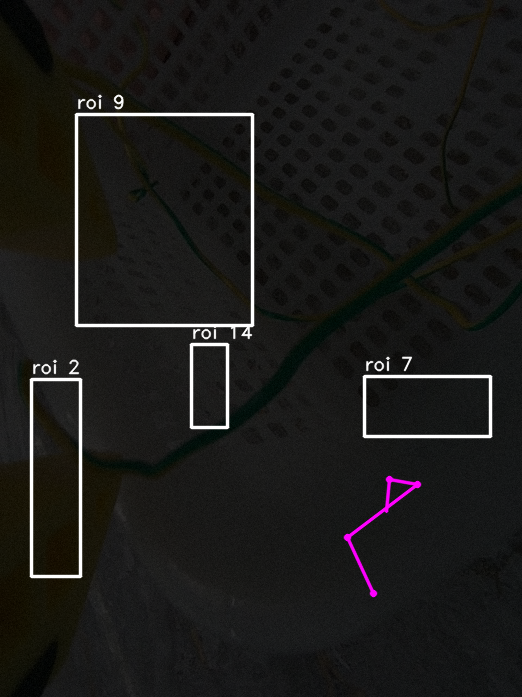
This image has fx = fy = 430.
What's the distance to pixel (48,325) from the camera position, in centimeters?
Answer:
around 11.9 cm
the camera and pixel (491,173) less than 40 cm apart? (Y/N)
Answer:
Y
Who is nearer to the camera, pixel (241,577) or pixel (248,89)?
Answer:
pixel (241,577)
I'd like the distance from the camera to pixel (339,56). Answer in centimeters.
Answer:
around 21.5 cm
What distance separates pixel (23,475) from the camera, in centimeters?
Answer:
around 7.9 cm
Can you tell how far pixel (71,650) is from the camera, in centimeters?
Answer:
around 22.8 cm
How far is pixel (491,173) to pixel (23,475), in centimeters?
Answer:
around 18.9 cm
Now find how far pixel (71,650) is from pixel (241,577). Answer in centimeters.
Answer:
around 20.6 cm
